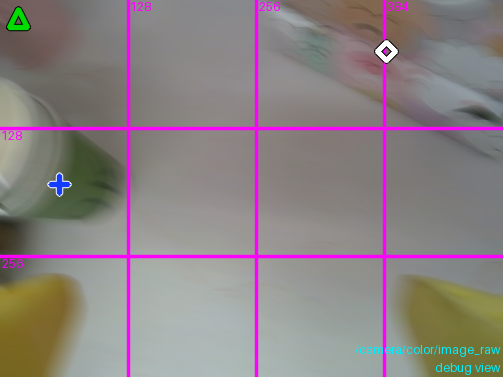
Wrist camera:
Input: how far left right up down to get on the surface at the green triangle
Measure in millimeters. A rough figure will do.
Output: 217 mm to the left / 68 mm up
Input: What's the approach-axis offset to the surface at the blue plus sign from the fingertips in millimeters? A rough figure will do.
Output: 127 mm
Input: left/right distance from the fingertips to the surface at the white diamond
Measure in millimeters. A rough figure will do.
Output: 102 mm to the right
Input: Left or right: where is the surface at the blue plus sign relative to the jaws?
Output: left
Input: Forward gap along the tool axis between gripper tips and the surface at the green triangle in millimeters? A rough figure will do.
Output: 287 mm
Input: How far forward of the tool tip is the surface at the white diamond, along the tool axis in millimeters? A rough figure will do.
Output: 172 mm
